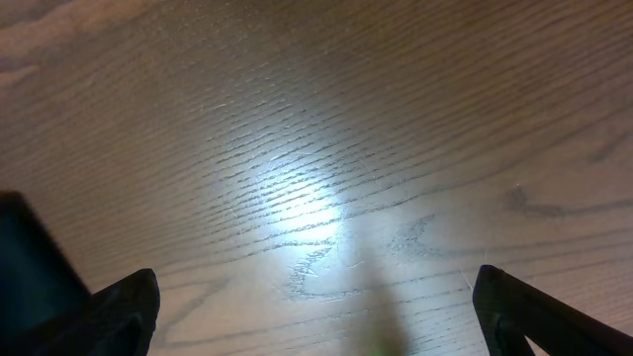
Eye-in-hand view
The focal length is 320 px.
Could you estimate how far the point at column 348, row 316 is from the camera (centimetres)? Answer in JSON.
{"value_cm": 26.2}
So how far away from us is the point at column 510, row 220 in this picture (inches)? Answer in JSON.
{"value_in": 8.6}
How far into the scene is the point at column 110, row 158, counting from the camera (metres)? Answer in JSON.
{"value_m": 0.207}
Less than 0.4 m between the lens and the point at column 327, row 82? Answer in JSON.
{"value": true}
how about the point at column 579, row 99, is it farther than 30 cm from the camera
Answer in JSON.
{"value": false}
